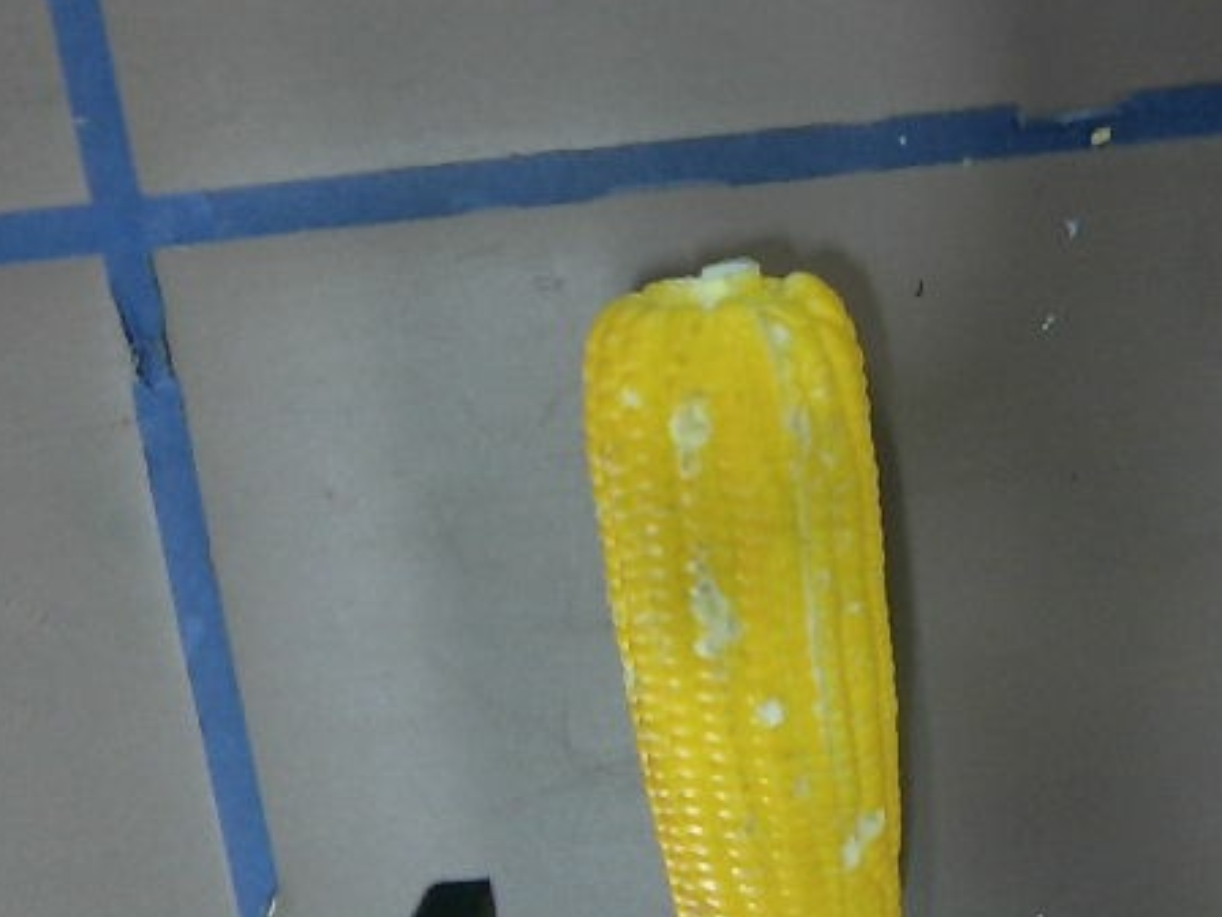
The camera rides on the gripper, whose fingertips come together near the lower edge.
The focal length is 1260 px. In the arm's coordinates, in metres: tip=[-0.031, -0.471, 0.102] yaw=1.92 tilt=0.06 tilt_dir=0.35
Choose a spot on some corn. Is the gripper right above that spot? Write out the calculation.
Corn: pixel (728, 414)
Where the gripper would land: (847, 718)
Error right in the image ≈ -0.019 m
Error up in the image ≈ 0.056 m
Image right, in the arm's axes = (cos(yaw), sin(yaw)) = (cos(1.92), sin(1.92)) = (-0.342, 0.940)
Image up, in the arm's axes = (-sin(yaw), cos(yaw)) = (-0.940, -0.342)
Move = error right × image right + error up × image up = -0.019 × (-0.342, 0.940) + 0.056 × (-0.940, -0.342) = (-0.046, -0.037) m
Goal = tip + move = (-0.031, -0.471) + (-0.046, -0.037) = (-0.077, -0.508) m
Distance to move = √((-0.046)² + (-0.037)²) = 0.059 m
Lined up (within 0.02 m)? 0.059 ≥ 0.02, so no
